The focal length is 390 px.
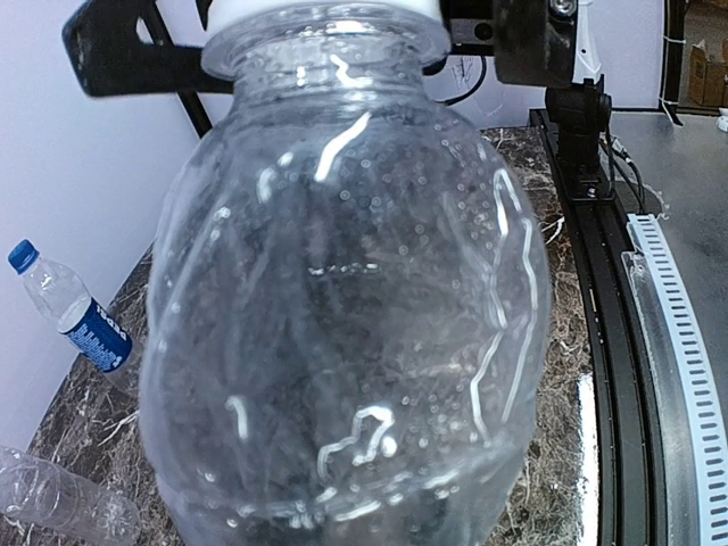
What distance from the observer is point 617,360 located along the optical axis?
298mm

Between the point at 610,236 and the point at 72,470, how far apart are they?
731 mm

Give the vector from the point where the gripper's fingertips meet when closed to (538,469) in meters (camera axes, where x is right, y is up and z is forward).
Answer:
(0.144, -0.101, 0.168)

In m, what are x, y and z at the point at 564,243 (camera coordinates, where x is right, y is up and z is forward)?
(0.247, 0.036, 0.413)

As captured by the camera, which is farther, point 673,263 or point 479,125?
point 479,125

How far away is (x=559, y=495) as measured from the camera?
239 millimetres

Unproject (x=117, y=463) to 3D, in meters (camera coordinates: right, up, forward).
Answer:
(-0.276, -0.220, 0.360)

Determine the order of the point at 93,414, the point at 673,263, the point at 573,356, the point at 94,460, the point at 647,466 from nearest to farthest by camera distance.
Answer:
the point at 647,466 < the point at 573,356 < the point at 673,263 < the point at 94,460 < the point at 93,414

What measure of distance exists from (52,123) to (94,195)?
156 millimetres

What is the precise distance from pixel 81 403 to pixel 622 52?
1.067m

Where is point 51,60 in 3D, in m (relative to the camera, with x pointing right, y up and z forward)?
(-0.525, 0.370, 0.462)

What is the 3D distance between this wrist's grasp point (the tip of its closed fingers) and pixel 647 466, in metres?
0.288

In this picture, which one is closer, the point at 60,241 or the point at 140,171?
the point at 60,241

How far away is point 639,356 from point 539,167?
336mm

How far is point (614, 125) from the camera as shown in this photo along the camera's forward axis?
21.93 inches

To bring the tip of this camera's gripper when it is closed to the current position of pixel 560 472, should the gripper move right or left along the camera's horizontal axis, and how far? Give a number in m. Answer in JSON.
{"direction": "right", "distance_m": 0.160}

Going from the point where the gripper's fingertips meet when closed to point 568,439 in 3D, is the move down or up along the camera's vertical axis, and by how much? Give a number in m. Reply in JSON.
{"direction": "down", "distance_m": 0.082}

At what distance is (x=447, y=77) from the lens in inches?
26.34

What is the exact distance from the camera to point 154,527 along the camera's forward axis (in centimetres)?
29.7

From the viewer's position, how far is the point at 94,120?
572 mm

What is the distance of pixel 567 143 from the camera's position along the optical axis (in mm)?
472

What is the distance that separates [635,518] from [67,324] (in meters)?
0.537

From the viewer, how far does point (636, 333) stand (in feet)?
1.001

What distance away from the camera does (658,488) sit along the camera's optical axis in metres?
0.209

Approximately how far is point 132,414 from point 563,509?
18.38 inches

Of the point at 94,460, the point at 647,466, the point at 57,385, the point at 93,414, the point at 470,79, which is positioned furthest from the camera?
the point at 470,79
